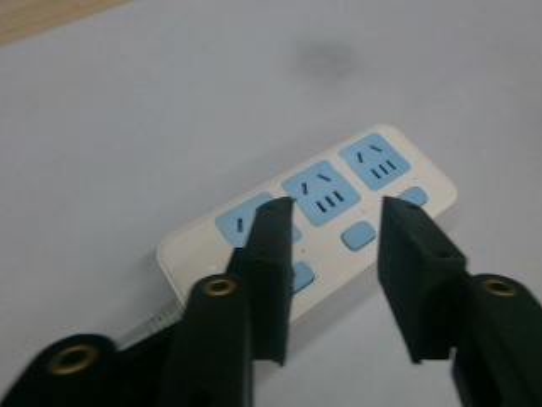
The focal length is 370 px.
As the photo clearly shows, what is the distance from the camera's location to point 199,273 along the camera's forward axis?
180 mm

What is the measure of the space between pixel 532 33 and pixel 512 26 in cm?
2.1

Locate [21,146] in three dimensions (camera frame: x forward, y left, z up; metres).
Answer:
(0.250, 0.160, 0.037)

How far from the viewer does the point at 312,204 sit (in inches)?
7.98

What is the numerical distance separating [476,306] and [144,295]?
17.8 cm

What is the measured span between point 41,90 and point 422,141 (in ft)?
0.917

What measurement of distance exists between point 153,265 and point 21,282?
0.221 feet

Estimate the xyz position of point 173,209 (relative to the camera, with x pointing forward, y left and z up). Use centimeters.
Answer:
(23.2, 5.9, -0.4)

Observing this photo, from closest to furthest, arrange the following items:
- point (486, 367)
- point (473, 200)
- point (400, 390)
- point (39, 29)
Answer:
1. point (486, 367)
2. point (400, 390)
3. point (473, 200)
4. point (39, 29)

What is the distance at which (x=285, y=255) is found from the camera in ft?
0.271

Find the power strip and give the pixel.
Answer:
(371, 161)

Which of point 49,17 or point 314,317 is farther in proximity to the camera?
point 49,17

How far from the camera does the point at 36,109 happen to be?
0.266 meters

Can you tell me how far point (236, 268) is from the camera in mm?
82

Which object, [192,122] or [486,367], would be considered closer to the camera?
[486,367]

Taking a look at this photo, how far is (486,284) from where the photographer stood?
0.222 ft

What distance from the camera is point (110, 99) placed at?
0.275 meters

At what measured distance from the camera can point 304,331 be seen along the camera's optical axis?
0.647ft
